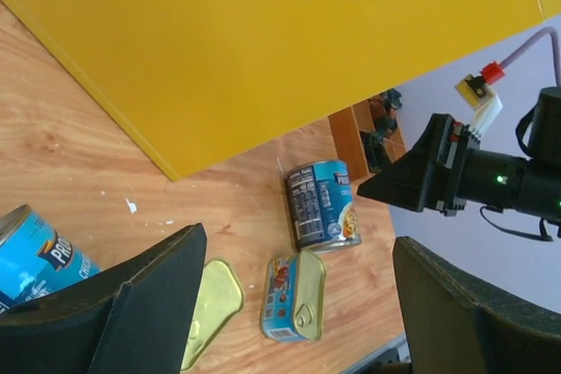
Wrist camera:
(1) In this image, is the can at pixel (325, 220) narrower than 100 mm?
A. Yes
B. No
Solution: A
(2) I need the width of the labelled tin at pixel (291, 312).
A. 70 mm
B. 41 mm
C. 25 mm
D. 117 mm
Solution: A
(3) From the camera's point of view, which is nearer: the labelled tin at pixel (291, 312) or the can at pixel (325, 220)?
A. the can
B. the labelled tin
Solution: B
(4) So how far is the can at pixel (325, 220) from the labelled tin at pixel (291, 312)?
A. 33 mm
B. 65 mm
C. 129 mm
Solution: C
